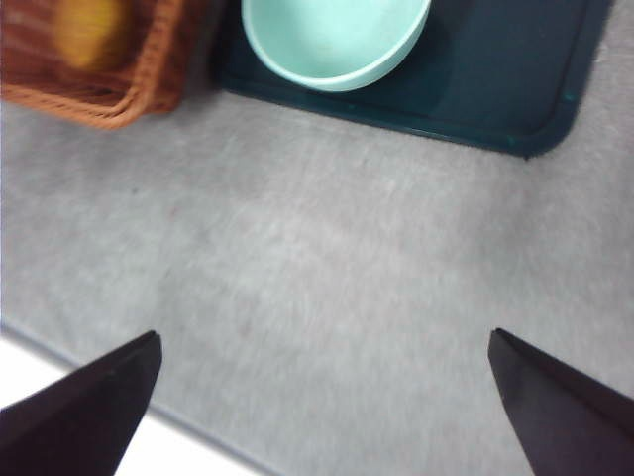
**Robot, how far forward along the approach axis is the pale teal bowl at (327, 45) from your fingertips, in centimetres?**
24.1 cm.

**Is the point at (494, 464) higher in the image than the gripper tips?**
No.

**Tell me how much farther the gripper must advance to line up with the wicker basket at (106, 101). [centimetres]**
24.5 cm.

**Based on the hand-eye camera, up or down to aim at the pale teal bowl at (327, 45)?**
Up.

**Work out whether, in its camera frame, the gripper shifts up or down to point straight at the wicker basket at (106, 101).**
Up.

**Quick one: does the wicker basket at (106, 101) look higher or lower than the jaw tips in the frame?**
Higher.

